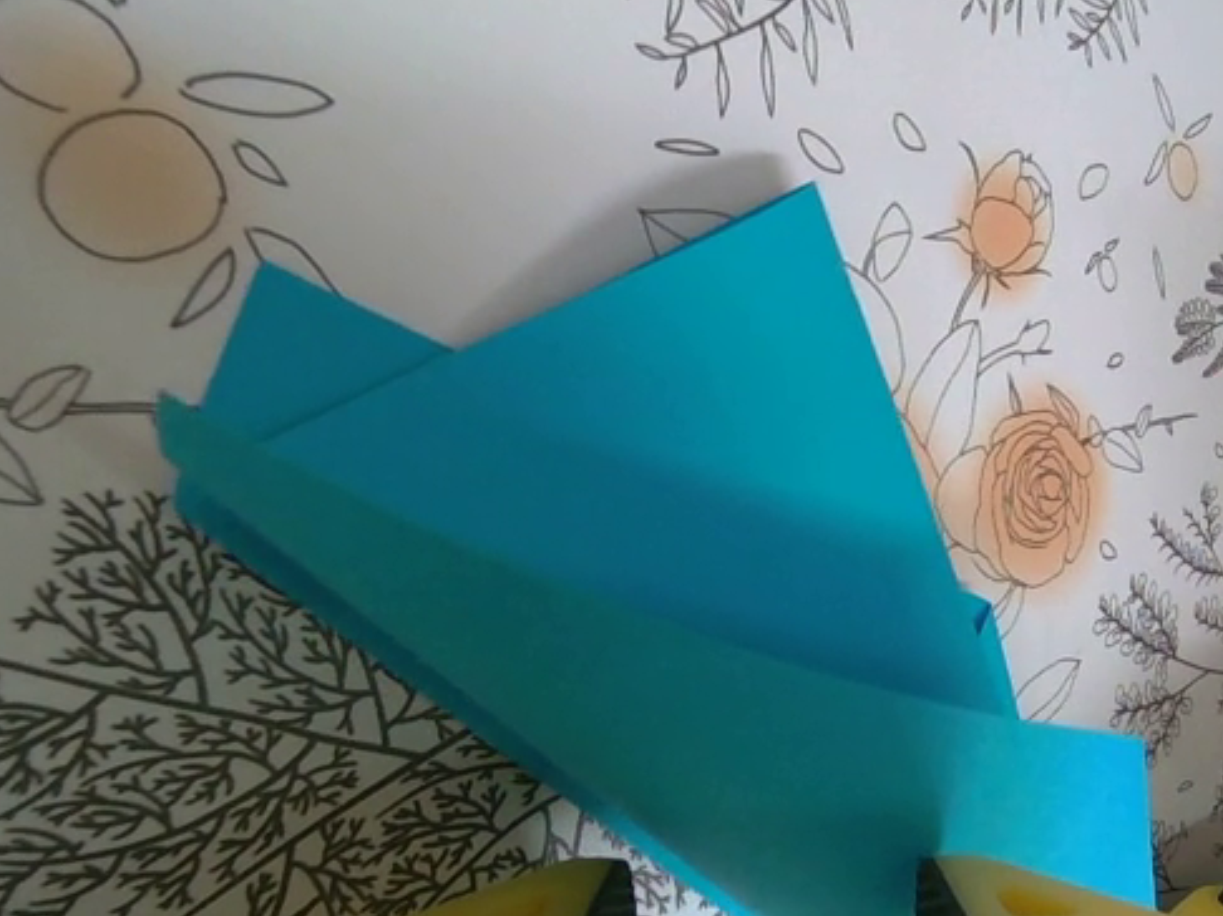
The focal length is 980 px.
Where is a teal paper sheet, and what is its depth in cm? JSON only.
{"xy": [378, 461], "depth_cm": 8.3}
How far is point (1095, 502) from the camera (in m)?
0.154
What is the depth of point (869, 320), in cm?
12.3
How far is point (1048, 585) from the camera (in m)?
0.148
